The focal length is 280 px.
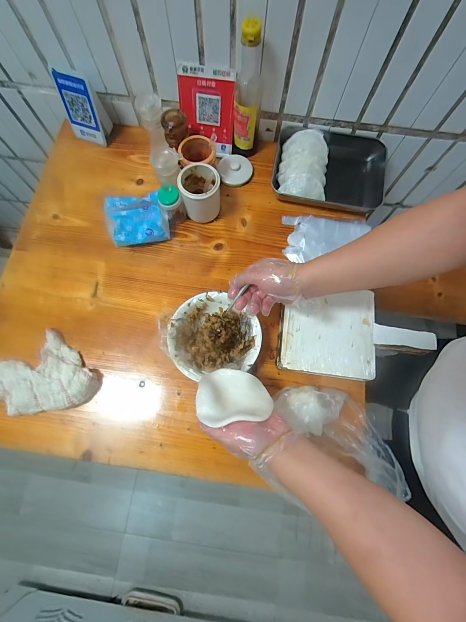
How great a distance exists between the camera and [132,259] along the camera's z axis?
619 millimetres

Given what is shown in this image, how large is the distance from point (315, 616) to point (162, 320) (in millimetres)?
1219

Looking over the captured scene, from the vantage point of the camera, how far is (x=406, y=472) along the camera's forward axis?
1.567 feet

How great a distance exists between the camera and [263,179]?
0.685m

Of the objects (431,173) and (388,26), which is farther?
(431,173)

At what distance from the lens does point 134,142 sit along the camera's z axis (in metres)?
0.702

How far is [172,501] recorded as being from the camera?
111.7cm

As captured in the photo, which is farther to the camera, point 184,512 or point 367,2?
point 184,512

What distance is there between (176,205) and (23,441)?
540 millimetres

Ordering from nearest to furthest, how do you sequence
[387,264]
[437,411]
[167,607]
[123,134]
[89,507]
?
[437,411]
[387,264]
[123,134]
[167,607]
[89,507]

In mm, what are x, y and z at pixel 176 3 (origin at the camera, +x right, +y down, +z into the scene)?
(-98, -535, 480)

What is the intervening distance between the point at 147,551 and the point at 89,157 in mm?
1326

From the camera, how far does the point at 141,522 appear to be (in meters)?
1.074

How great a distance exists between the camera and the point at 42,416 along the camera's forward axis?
0.525m

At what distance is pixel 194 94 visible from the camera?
59.8 cm

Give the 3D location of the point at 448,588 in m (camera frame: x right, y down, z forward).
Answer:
(0.183, 0.236, 0.235)

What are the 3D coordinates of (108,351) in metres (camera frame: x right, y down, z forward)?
(-0.255, 0.082, 0.565)

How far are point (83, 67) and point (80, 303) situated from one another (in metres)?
0.515

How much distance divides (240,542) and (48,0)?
1592 mm

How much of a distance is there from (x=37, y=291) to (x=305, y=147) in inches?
27.00

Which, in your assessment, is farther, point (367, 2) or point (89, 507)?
point (89, 507)

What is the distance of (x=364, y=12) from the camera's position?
460mm

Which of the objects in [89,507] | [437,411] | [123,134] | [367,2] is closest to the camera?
[437,411]
